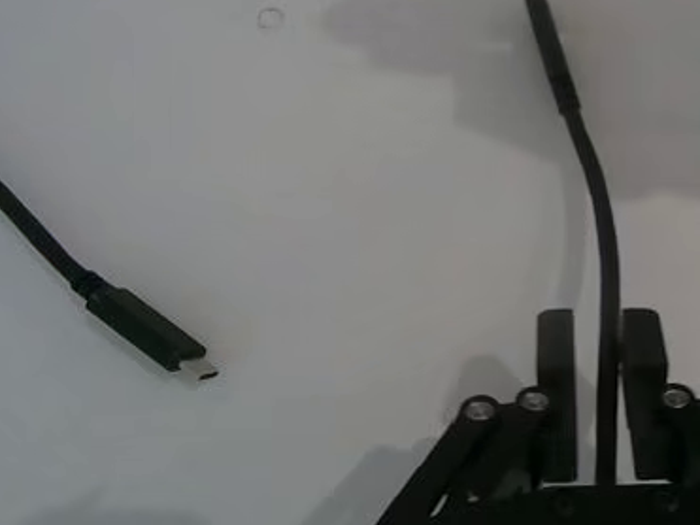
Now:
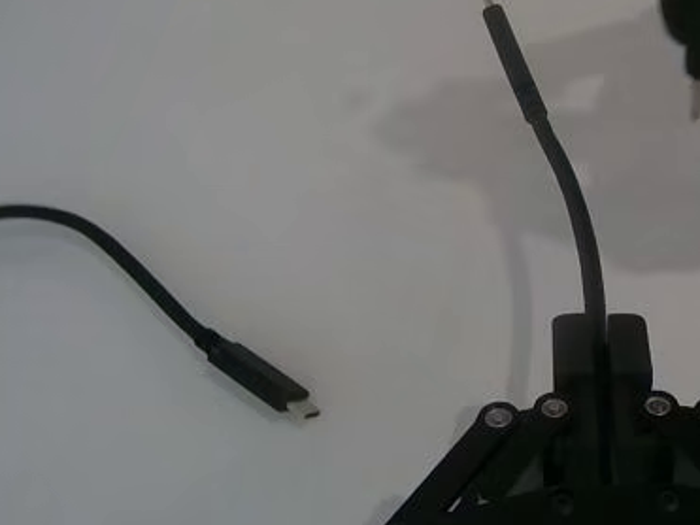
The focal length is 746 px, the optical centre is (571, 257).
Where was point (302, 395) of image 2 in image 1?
[198, 353]
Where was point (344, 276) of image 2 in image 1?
[252, 216]
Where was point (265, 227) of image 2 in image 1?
[159, 154]
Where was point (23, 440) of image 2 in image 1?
out of view
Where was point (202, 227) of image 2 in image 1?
[83, 150]
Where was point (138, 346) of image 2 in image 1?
[0, 286]
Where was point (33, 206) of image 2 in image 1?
out of view
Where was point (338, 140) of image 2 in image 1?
[251, 57]
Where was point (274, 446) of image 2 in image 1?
[164, 409]
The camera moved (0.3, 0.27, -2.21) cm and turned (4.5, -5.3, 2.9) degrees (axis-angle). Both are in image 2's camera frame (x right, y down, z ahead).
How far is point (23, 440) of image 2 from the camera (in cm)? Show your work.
Match in image 1: out of view, so can't triangulate
Depth by eye: about 20.8 cm
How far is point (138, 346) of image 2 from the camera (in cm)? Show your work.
Match in image 1: (0, 286)
Lens distortion: too large to triangulate
Depth by eye: about 21.6 cm
